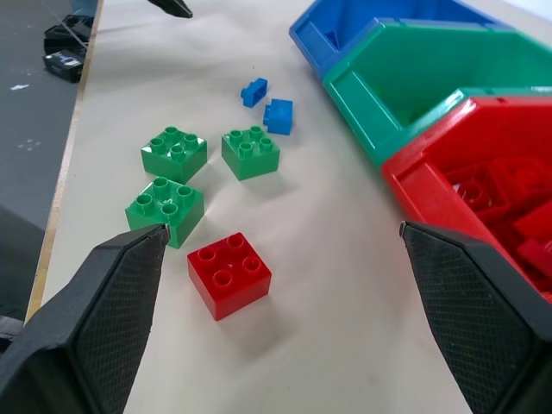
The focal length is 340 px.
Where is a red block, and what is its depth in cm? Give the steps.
Pixel: (230, 276)
Opposite edges: (198, 290), (259, 257)
Size in pixels = √((259 - 198)² + (290 - 257)²) = 69 px
Real size ≈ 3.5 cm
Distance = focal length · real size / size in pixels = 340 · 3.5 / 69 = 17.2 cm
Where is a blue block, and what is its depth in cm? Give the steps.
Pixel: (279, 112)
Opposite edges: (263, 114), (292, 118)
Size in pixels = √((292 - 263)² + (118 - 114)²) = 29 px
Real size ≈ 2.5 cm
Distance = focal length · real size / size in pixels = 340 · 2.5 / 29 = 29.3 cm
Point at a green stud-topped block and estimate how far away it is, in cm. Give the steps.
Pixel: (167, 202)
Opposite edges: (136, 197), (197, 223)
Size in pixels = √((197 - 136)² + (223 - 197)²) = 66 px
Real size ≈ 3.8 cm
Distance = focal length · real size / size in pixels = 340 · 3.8 / 66 = 19.6 cm
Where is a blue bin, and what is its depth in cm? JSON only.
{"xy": [332, 26], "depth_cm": 37.4}
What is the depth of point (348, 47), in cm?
29.1
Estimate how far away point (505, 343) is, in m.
0.061
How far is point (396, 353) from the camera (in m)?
0.165
